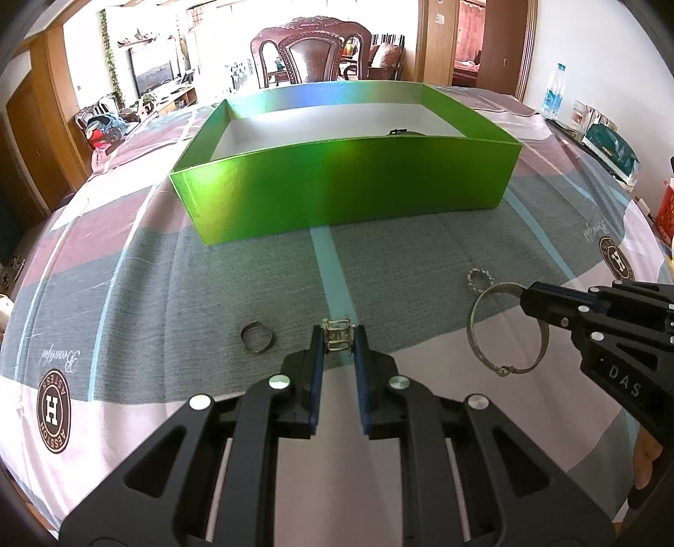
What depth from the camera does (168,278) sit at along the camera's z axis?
175 mm

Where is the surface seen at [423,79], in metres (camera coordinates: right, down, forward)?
(0.723, -1.583, 1.677)

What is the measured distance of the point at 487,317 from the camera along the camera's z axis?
14.8 cm

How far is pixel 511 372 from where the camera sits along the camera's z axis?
0.12 m

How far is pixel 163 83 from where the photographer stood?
2.85m

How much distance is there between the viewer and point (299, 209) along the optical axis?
7.21 inches

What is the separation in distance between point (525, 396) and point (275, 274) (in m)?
0.18

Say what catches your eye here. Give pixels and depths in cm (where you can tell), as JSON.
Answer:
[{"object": "small gold wire ring", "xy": [337, 334]}, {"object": "wooden chair", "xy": [311, 55], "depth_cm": 71.5}, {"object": "green box", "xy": [346, 202], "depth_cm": 18.5}, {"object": "water bottle", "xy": [552, 95]}, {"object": "dark ring", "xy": [257, 336]}]

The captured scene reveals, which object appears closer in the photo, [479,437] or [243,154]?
[479,437]

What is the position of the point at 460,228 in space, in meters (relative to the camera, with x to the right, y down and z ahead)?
(0.104, -0.033, 0.200)

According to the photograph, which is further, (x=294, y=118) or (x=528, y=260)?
(x=294, y=118)

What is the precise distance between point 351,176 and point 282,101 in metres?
0.20

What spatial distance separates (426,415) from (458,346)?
9.3cm

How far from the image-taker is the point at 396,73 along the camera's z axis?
195.2cm

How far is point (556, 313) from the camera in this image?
0.346ft

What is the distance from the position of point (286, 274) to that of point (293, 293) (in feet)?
0.06

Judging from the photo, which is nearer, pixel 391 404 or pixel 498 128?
pixel 391 404

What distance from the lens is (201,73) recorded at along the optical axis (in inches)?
131.72
